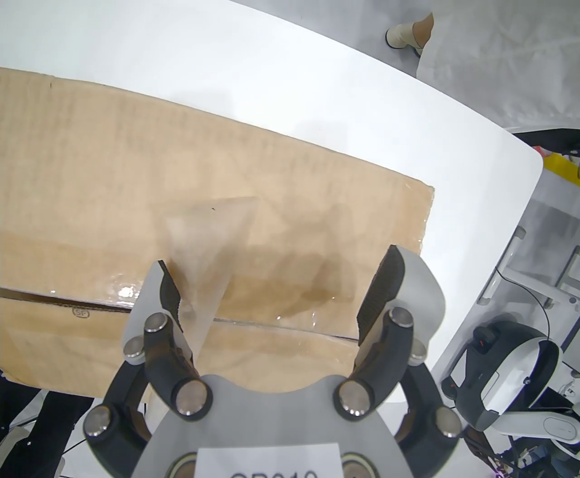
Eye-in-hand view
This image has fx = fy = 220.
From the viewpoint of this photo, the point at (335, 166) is six inches away.
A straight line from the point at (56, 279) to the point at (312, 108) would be twelve inches long.
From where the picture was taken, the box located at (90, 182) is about four inches away.
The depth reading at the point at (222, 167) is five inches.
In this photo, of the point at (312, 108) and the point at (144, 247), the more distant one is the point at (312, 108).
